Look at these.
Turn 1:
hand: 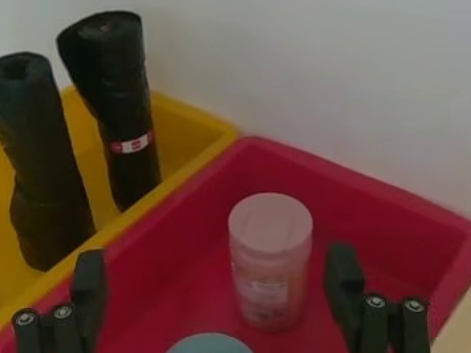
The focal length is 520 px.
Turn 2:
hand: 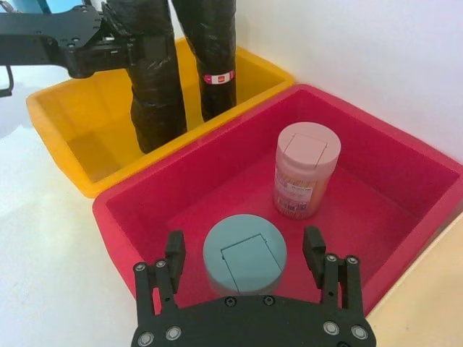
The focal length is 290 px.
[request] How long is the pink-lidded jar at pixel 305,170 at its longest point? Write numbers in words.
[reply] Nine centimetres
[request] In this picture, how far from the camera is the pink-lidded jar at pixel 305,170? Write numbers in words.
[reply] Twenty-two centimetres
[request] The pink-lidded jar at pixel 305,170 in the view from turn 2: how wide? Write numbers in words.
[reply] Four centimetres
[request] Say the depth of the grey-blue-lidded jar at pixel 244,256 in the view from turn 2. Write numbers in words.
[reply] Sixteen centimetres
